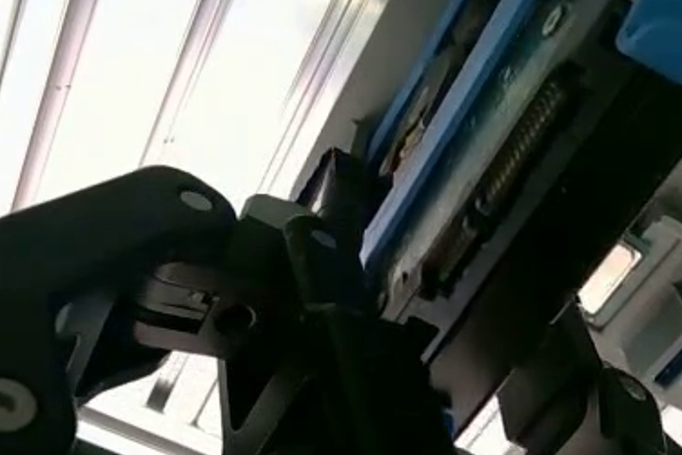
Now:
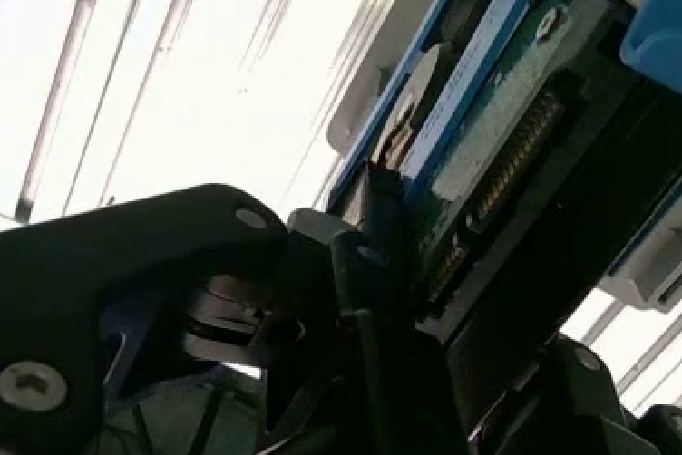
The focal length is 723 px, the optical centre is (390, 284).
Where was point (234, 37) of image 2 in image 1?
[153, 68]
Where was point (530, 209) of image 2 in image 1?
moved
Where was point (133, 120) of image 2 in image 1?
[27, 176]
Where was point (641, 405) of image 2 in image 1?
out of view
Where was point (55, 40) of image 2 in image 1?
out of view
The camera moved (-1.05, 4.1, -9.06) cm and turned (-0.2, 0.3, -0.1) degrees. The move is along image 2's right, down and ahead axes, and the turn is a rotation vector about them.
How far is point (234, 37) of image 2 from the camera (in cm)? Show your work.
Match in image 1: (153, 68)
Lens distortion: small
With the camera's turn undone = (153, 68) rotated by (0.2, -0.3, 0.1) degrees = (149, 64)
Disparity in x = 149 − 234 = -85 px
Pixels from centre = 149 − 390 = -241 px
Depth = (focal length × move right − pixels from centre × move ahead) / disparity = (723 × (-1.05) − (-241) × (-9.06)) / (-85) = (-759.15 − 2183.46) / (-85) = -2942.61 / (-85) = 34.6 cm
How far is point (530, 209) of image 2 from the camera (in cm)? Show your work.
Match in image 1: it moved, so can't triangulate
Estimated depth ≈ 11.1 cm
